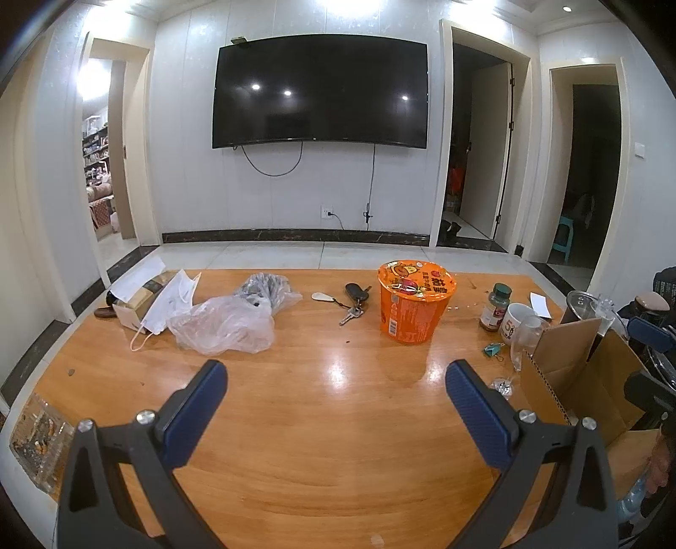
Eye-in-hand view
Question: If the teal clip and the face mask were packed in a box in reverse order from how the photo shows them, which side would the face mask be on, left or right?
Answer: right

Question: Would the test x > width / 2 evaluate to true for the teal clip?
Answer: yes

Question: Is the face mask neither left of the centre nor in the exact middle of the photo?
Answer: no

